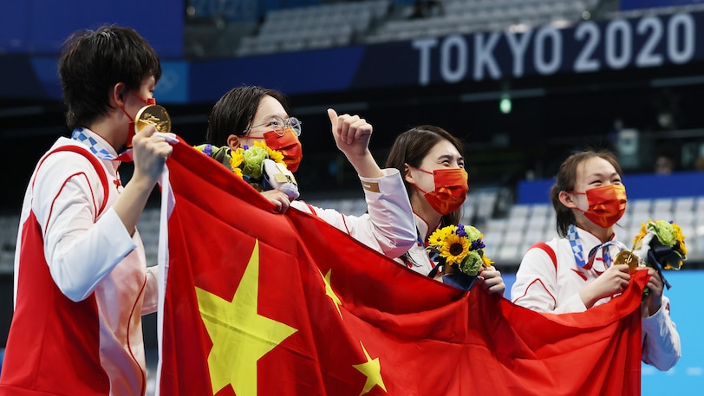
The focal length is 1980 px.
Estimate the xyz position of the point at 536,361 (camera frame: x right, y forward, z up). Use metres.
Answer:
(0.64, 6.87, -0.57)

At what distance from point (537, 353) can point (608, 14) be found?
21203 millimetres

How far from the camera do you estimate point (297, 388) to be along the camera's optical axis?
17.7 ft

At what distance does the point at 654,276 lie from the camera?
24.0ft

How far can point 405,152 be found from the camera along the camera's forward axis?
24.6 ft

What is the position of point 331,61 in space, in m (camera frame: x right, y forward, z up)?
(-0.31, 30.40, 2.10)

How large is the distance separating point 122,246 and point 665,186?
1894 centimetres

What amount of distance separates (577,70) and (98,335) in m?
21.7

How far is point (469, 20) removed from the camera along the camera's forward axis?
99.7 feet

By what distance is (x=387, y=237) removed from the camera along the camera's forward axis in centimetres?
658

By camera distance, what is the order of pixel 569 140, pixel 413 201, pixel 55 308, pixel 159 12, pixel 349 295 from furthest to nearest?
pixel 159 12
pixel 569 140
pixel 413 201
pixel 349 295
pixel 55 308

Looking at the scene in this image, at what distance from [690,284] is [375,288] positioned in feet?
37.4

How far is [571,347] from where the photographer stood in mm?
7049

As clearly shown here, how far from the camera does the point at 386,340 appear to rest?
242 inches

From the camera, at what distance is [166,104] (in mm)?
33053

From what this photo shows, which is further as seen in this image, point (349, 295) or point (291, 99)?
point (291, 99)

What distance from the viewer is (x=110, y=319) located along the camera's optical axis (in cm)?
490

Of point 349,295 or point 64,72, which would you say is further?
point 349,295

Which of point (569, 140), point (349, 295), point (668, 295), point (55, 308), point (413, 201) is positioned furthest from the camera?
point (569, 140)

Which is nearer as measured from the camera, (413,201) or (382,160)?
(413,201)

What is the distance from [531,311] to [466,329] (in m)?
0.46

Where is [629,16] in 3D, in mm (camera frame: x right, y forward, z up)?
(3537, 25289, 2314)

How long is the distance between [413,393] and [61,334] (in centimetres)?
170
